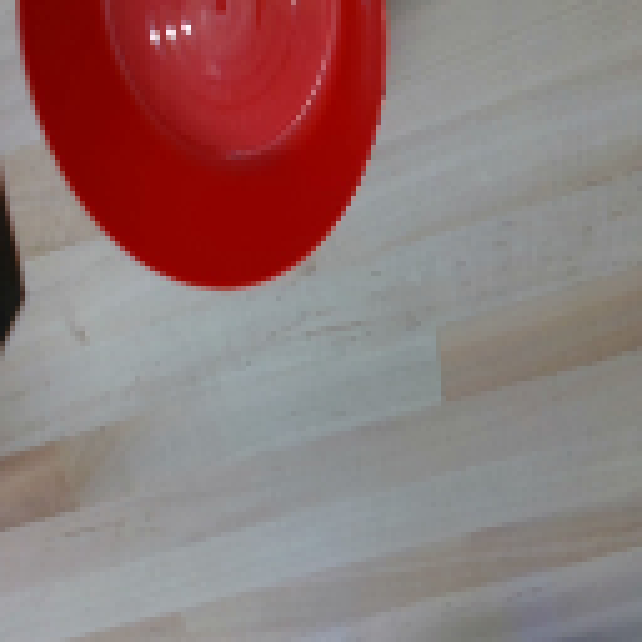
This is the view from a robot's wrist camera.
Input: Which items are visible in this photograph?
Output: A red dish, a wooden surface and a partly visible dark object.
Input: Which is at a greater distance from the camera, the spot at (564, 117) or the spot at (12, 524)?
Output: the spot at (12, 524)
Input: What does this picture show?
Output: The picture shows a shiny red dish on a pale wooden surface, with part of a dark object at the left edge.
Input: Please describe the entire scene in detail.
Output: A glossy red round dish, partly cut off by the top of the frame, rests on a light wooden surface made of joined strips with varying tones. A dark object is partly visible at the left edge. Most of the remaining surface is empty, and the image is somewhat blurry.
